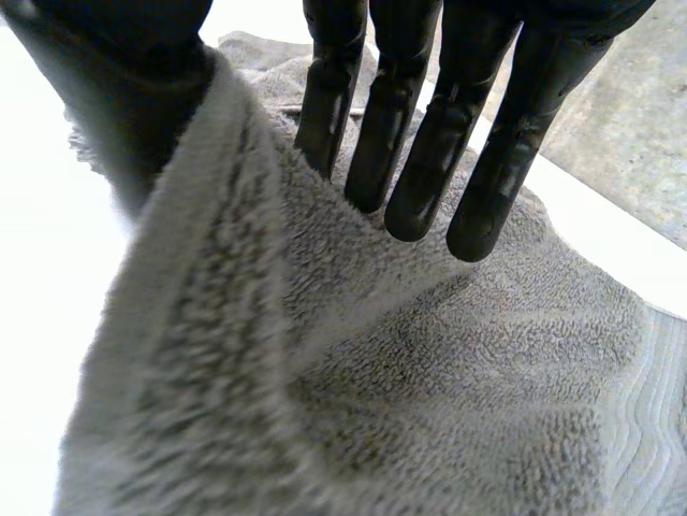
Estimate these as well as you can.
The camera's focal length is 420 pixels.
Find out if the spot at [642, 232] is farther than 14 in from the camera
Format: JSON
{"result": true}

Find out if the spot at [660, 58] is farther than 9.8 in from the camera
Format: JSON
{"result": true}

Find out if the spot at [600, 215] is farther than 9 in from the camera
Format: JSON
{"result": true}

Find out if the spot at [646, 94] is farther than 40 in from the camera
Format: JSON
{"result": false}

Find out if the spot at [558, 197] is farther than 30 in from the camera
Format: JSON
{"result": false}

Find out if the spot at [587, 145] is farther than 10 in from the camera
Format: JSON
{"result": true}

